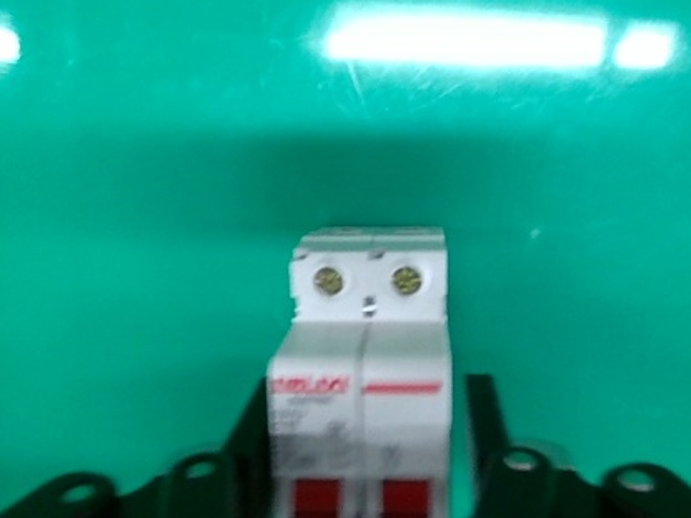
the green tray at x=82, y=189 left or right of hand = left
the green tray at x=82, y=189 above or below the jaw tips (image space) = above
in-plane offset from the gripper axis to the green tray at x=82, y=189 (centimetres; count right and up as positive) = [-8.9, 5.2]
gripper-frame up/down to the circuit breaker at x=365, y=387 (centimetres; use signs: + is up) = 2.3
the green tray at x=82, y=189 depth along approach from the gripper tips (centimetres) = 3.4
